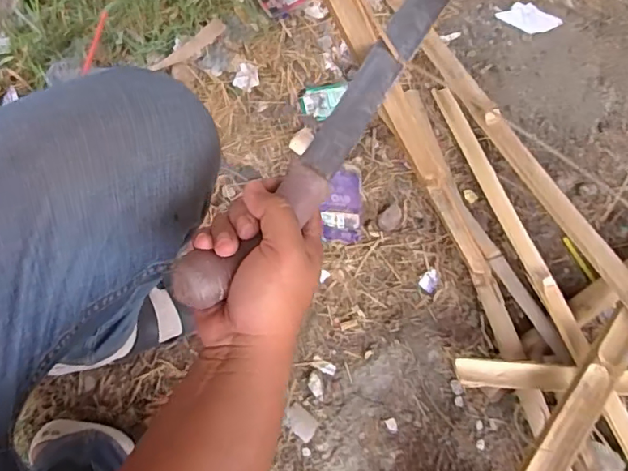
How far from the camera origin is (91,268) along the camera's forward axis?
390 mm

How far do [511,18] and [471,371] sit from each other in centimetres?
62.7

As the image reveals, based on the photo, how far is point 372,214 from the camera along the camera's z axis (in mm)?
865

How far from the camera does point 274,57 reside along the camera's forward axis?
0.886 m

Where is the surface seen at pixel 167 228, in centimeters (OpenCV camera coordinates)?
(-11.7, -0.7, 40.4)

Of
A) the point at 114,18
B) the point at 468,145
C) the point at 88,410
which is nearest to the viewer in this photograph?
the point at 88,410

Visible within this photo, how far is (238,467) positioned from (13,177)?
0.247 m

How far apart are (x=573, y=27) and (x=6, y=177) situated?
38.73 inches

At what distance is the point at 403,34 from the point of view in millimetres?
406

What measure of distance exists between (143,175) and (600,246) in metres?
0.659

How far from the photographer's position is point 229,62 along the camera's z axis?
0.860 meters

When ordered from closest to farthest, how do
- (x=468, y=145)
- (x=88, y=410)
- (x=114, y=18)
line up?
(x=88, y=410)
(x=114, y=18)
(x=468, y=145)

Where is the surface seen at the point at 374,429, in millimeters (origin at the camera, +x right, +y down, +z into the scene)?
(69, 247, 780)

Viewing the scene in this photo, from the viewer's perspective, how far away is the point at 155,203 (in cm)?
39.0

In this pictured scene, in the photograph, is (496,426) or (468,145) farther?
(468,145)

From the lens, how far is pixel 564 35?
0.977 metres

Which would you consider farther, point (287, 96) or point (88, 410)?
point (287, 96)

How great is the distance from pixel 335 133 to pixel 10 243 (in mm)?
253

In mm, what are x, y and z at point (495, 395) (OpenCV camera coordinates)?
(232, 204, 818)

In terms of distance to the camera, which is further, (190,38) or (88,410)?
(190,38)

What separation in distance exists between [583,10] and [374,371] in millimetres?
741

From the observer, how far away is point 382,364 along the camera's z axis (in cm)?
81.0

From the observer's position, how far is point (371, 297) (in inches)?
32.99
